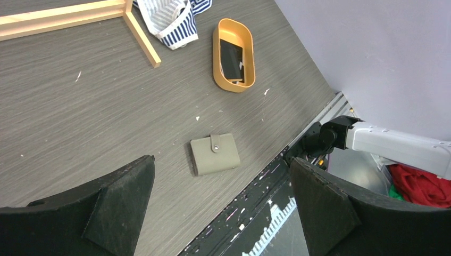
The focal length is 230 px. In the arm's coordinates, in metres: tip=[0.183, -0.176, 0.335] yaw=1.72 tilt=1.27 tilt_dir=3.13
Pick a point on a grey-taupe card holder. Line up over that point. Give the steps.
Grey-taupe card holder: pixel (215, 152)
Spot straight below the gripper: (140, 194)
Gap right in the image ≈ 0.137 m
Gap up in the image ≈ 0.092 m
Image right, in the arm's axes = (cos(yaw), sin(yaw)) = (cos(1.72), sin(1.72)) = (-0.149, 0.989)
Image up, in the arm's axes = (-sin(yaw), cos(yaw)) = (-0.989, -0.149)
Move = gap right × image right + gap up × image up = 0.137 × (-0.149, 0.989) + 0.092 × (-0.989, -0.149) = (-0.111, 0.122) m
Goal = tip + move = (0.183, -0.176) + (-0.111, 0.122) = (0.072, -0.054) m
Length of the move = √((-0.111)² + 0.122²) = 0.165 m
Lined up before the move (within 0.02 m)? 0.165 ≥ 0.02, so no
